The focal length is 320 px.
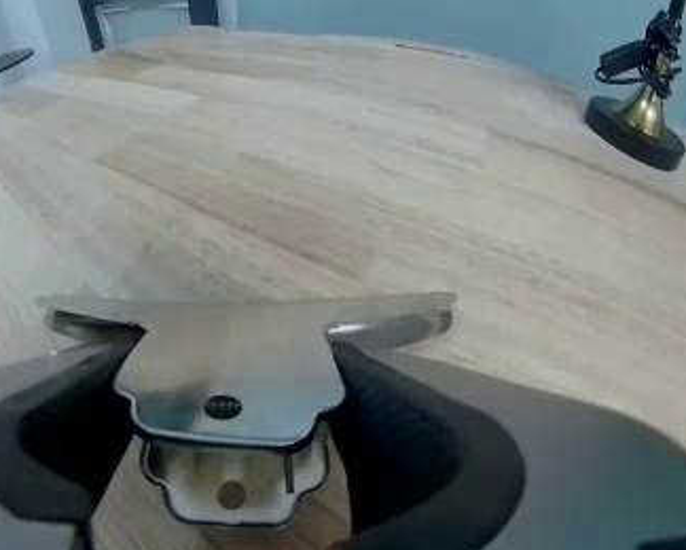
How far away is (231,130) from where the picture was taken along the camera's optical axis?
0.804 ft

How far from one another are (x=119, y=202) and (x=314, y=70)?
0.311m

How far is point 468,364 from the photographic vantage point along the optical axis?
0.476 feet

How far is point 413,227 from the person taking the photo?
0.631 ft

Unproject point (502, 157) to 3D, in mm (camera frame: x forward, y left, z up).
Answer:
(256, -136, 88)

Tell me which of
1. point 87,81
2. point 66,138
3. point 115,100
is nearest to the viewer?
point 66,138

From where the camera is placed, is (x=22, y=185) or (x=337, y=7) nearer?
(x=22, y=185)

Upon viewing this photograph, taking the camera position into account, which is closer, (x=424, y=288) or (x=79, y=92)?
(x=424, y=288)

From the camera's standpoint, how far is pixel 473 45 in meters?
0.732

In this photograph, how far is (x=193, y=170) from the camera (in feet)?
0.669

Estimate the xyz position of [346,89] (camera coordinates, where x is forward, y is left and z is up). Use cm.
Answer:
(32.2, -1.4, 20.1)

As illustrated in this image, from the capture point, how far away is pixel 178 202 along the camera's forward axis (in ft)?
0.594

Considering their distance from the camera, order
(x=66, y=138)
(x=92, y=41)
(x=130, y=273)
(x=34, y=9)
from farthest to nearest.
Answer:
(x=92, y=41), (x=34, y=9), (x=66, y=138), (x=130, y=273)

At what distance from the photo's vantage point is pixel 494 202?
0.711 feet

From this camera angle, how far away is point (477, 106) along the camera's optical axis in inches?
12.65

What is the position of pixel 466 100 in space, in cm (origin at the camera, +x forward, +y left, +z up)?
(33.1, -14.9, 18.2)

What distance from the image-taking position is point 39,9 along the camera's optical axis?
2.296 ft

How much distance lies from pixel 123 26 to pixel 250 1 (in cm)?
87.3

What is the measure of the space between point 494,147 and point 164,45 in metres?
0.629

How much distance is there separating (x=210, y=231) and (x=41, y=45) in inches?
76.08

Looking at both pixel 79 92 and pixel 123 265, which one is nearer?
pixel 123 265

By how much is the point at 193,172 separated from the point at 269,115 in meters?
0.110

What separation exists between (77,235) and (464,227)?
0.783 feet
